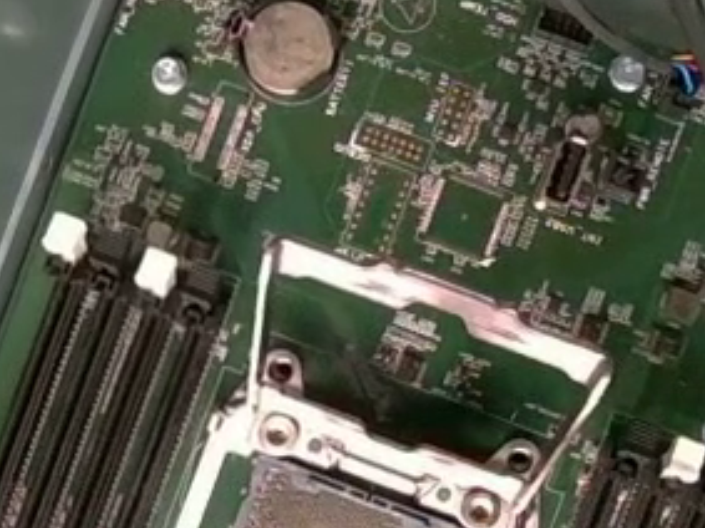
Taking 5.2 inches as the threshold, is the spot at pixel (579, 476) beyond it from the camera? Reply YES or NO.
YES
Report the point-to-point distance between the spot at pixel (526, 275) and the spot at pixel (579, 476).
Approx. 1.8 inches
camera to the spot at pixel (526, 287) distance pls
Approx. 8.4 inches
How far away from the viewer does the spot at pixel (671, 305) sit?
Approx. 8.3 inches
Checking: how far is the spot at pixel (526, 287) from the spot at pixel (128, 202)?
Approx. 3.5 inches
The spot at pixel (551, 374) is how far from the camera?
Approx. 8.3 inches
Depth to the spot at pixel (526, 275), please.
Approx. 8.4 inches
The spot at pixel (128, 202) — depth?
Approx. 8.8 inches
